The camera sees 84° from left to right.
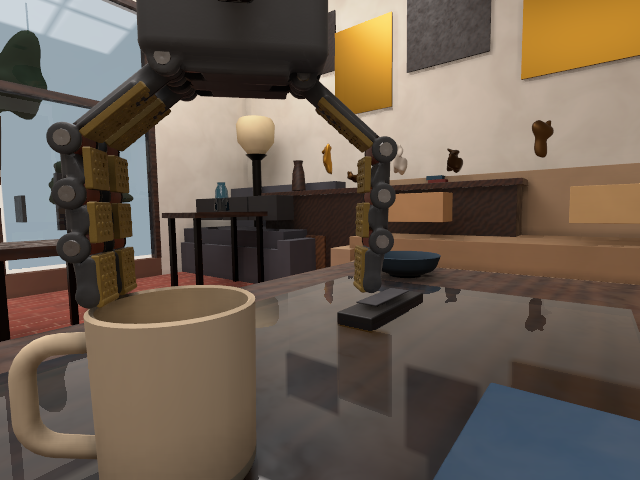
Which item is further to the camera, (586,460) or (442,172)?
(442,172)

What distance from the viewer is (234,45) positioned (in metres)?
0.169

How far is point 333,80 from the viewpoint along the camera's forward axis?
3651 mm

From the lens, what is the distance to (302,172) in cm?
346.6

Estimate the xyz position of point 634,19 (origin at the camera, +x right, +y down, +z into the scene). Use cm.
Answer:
(197.5, -138.4, 223.3)

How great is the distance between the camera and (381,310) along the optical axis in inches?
17.68

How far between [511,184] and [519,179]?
0.165 ft

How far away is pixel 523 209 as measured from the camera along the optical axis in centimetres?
234.0

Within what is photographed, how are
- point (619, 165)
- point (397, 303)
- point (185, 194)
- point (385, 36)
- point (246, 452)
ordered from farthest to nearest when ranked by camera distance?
point (185, 194) → point (385, 36) → point (619, 165) → point (397, 303) → point (246, 452)

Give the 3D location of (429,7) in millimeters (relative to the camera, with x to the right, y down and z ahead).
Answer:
(921, -1956, 2992)

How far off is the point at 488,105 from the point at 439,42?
69.6 cm

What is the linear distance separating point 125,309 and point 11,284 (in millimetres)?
3394

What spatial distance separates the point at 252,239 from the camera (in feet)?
10.505

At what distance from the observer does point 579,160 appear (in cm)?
247.0

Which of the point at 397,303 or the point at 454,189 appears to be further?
the point at 454,189

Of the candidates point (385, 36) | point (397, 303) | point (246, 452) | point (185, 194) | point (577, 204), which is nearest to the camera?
point (246, 452)

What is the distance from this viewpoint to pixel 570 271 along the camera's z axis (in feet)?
5.518

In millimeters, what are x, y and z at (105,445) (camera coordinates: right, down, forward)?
(-100, 96, 166)

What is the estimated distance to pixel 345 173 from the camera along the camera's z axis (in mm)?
3646

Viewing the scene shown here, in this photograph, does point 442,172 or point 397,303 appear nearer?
point 397,303

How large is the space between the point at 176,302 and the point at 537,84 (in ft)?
10.225

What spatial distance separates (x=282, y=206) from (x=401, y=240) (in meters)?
1.276

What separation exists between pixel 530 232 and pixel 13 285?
3.783 meters
